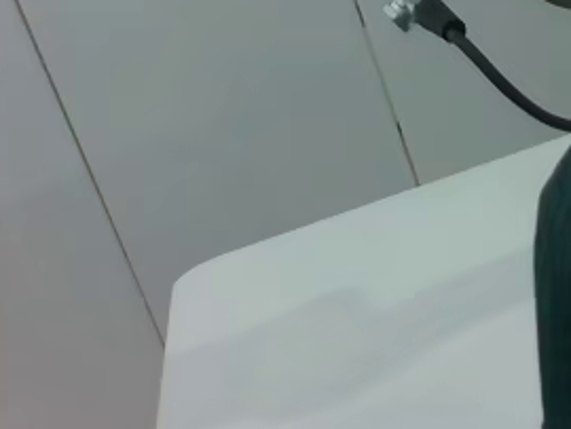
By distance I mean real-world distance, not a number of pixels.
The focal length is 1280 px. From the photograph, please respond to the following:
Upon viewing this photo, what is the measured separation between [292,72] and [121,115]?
0.676 feet

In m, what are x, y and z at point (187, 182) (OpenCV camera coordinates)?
(-0.116, -0.038, 1.537)

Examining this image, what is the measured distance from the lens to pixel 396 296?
637mm

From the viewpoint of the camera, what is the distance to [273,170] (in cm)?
151.9

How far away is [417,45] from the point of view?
56.49 inches

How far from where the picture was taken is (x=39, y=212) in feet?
5.172

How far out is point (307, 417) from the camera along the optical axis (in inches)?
21.63

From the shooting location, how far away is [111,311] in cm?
163.0

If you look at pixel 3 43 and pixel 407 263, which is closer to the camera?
pixel 407 263

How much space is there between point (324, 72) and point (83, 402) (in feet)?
1.829

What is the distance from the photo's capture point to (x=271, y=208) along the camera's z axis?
1.539 m

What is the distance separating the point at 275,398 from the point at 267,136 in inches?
37.07

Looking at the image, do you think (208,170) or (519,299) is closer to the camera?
(519,299)

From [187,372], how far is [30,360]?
1.091 meters

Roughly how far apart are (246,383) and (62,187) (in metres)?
0.996

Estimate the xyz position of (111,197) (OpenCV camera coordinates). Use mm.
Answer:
(-205, -21, 1554)

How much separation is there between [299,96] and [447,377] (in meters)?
0.956

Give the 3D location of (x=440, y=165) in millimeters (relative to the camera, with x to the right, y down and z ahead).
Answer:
(182, -57, 1493)

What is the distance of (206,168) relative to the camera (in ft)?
5.008

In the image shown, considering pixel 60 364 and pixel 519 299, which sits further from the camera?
pixel 60 364

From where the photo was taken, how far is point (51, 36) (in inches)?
58.14
